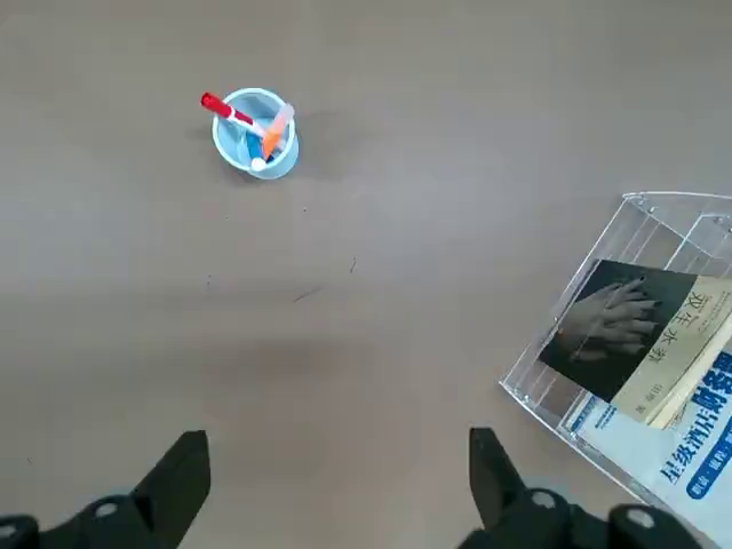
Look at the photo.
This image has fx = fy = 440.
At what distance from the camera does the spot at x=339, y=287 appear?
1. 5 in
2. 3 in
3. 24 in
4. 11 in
3
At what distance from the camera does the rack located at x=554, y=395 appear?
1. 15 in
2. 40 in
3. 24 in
3
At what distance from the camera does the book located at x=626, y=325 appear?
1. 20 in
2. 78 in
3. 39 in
1
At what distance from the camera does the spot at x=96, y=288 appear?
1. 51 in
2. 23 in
2
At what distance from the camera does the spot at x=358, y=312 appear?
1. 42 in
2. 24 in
2
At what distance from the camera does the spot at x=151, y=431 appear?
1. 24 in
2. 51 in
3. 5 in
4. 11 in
1
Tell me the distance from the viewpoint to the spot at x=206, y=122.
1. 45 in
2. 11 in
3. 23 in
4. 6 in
3
